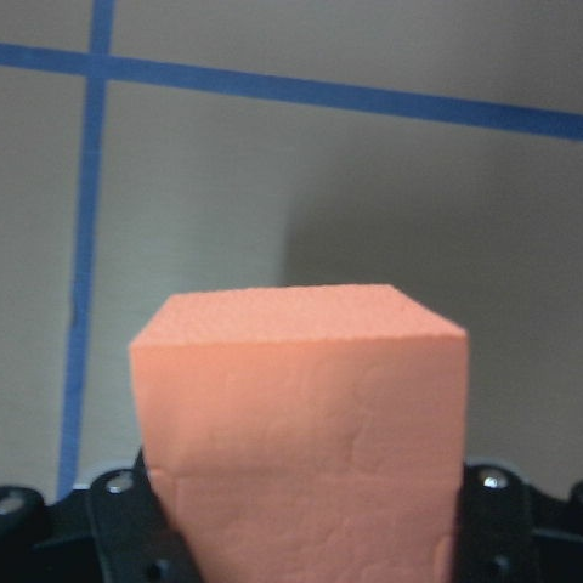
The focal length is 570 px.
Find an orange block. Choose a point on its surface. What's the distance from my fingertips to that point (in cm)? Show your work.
Where the fingertips would meet: pixel (288, 427), depth ~ 15.9 cm
Orange block: pixel (301, 409), depth ~ 11.6 cm
Ahead = object depth - fingertip depth = 11.6 - 15.9 = -4.3 cm
Right of the fingertips ~ 0.0 cm
Down from the fingertips ~ -1.4 cm
Distance = sqrt(ahead**2 + right**2 + down**2) = sqrt((-4.3)**2 + 0.0**2 + (-1.4)**2) = 4.5 cm
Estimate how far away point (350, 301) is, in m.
0.15
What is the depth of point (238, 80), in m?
0.24
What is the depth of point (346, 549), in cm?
12.0
